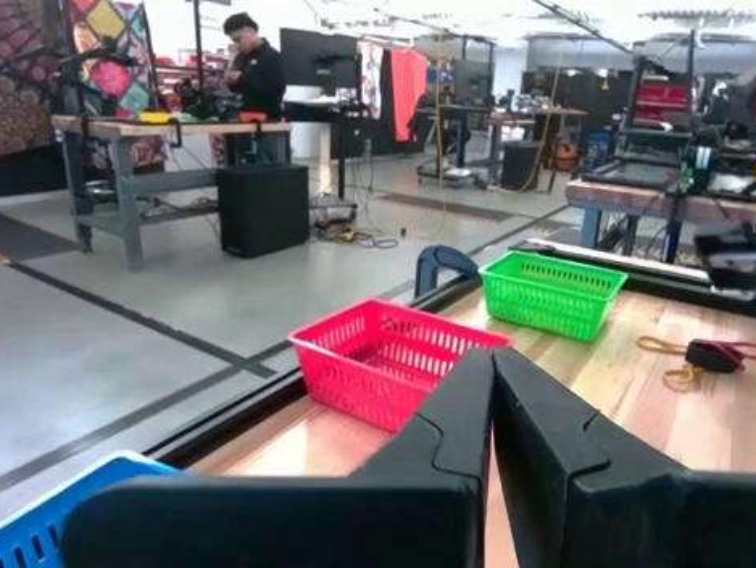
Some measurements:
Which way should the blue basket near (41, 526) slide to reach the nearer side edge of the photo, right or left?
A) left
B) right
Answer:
A
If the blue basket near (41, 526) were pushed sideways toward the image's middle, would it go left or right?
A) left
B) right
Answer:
B
